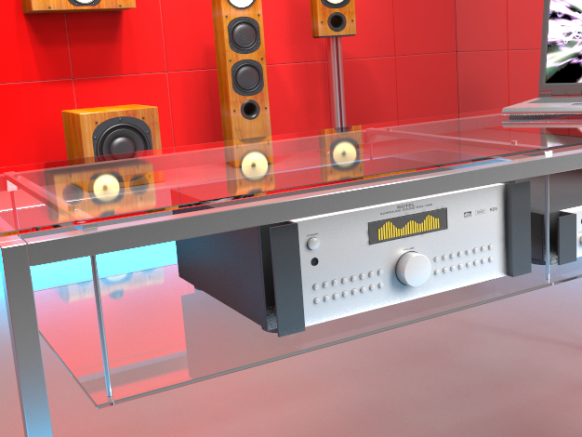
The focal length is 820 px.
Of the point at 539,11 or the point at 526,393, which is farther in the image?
the point at 539,11

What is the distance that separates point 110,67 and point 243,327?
11.4ft

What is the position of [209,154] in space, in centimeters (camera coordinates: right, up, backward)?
(-13, 10, -135)

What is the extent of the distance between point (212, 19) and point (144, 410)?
2984 mm

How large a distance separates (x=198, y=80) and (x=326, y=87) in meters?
0.82

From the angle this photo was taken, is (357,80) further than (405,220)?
Yes

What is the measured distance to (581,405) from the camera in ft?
6.14

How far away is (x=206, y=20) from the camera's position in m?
4.58

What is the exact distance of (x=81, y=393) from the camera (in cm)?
220

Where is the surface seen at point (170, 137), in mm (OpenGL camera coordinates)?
(-658, 448, -4588)

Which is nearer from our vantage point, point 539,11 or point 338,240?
point 338,240

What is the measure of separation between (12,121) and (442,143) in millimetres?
3350

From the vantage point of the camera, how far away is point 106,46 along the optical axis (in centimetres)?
435

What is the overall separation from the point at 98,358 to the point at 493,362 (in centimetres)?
136

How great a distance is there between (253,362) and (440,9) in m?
4.65

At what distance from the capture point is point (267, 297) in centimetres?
107

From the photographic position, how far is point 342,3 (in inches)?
170

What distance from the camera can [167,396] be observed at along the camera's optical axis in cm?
213

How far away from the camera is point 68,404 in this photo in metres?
2.13

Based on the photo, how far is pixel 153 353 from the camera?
107 cm

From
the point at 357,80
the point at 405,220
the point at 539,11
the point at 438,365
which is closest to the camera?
the point at 405,220

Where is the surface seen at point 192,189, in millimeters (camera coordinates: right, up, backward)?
(-120, 36, -1023)

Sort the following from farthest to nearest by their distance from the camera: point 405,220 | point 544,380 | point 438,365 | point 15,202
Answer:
point 438,365 > point 544,380 > point 405,220 > point 15,202
